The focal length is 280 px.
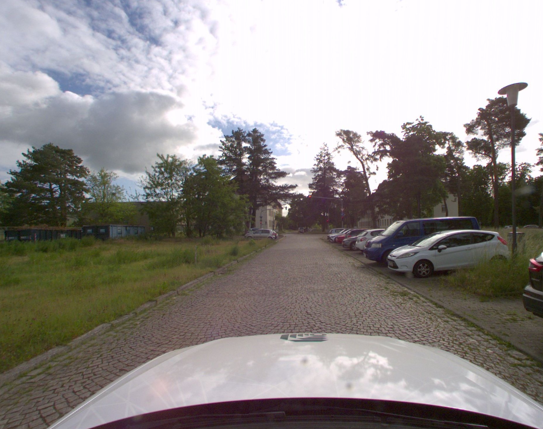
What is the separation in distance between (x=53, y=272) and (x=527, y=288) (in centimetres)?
1134

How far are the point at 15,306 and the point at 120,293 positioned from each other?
1946mm

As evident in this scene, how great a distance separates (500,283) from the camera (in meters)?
6.11

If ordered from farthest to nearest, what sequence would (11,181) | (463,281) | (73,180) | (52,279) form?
(73,180) > (11,181) > (52,279) > (463,281)

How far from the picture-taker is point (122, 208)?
221 feet

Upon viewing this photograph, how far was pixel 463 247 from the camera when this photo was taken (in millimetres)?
8478

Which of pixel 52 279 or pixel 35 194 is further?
pixel 35 194

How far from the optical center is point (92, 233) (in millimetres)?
27925

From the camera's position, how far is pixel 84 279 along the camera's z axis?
814 cm

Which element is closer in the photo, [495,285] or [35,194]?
[495,285]

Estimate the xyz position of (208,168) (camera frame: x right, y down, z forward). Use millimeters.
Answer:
(-7126, -5227, 34363)

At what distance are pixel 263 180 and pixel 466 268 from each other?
51775mm

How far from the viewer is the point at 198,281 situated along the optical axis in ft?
29.1

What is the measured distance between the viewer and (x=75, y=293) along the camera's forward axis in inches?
282

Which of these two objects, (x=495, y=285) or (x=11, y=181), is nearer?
(x=495, y=285)

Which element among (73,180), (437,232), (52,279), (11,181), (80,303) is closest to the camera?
(80,303)

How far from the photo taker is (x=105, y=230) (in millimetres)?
27793

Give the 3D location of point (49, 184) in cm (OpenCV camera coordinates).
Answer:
(-4387, -586, 6181)

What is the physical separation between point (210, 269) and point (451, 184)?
219ft

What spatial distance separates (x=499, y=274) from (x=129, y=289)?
8961mm

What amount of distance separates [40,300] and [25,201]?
62355 millimetres

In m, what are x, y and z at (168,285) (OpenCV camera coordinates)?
(-2.49, 1.73, 7.21)

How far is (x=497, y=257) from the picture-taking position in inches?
277
